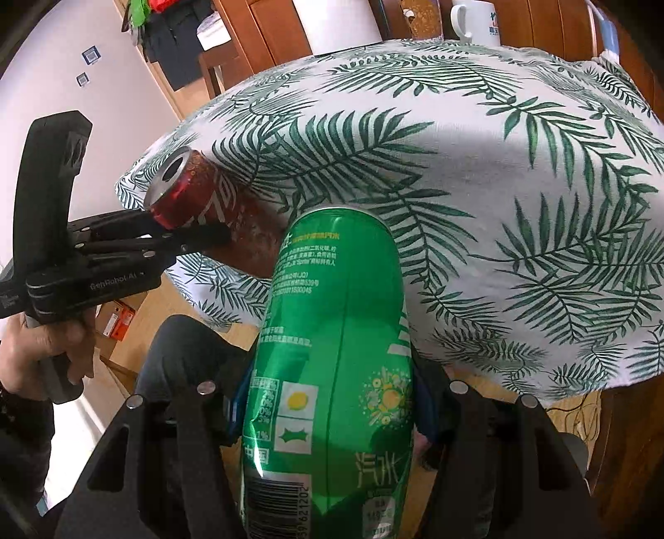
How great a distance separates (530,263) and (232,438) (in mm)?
170

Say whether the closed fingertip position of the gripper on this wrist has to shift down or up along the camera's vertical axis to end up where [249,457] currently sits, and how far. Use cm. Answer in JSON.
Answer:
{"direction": "down", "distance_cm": 2.2}

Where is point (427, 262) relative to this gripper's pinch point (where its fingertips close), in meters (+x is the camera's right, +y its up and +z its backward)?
(0.065, 0.046, -0.032)

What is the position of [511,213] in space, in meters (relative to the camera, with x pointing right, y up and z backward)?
(0.090, 0.031, -0.100)

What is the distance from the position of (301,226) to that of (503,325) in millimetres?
191

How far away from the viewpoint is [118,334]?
1123mm

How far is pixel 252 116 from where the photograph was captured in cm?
16.7

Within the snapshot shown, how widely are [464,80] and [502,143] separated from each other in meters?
0.085

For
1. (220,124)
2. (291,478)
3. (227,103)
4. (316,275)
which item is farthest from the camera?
(227,103)

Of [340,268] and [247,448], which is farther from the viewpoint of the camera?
[340,268]

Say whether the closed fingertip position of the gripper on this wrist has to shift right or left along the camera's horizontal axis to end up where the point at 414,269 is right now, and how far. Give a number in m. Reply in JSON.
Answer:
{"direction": "right", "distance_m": 0.059}

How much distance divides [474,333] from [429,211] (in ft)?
0.506

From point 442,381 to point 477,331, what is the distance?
0.164 m

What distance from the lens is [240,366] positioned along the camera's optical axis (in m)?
0.092

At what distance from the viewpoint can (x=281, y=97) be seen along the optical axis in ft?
0.590

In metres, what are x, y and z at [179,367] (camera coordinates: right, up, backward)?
(-0.217, -0.131, -0.311)

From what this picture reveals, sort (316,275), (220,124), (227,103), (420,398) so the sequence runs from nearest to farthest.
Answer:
(420,398) < (316,275) < (220,124) < (227,103)

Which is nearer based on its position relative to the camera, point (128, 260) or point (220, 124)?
point (128, 260)

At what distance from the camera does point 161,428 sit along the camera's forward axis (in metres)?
0.061

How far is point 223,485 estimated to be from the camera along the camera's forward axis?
4.3cm

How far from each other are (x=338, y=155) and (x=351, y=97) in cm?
4.5

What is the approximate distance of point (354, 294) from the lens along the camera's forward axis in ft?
0.318

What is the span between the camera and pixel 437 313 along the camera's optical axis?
210 millimetres

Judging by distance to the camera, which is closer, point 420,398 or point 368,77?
point 420,398

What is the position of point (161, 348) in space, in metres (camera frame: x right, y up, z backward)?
(-0.253, -0.108, -0.319)

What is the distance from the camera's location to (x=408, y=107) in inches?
3.89

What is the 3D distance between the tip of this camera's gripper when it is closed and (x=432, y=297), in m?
0.107
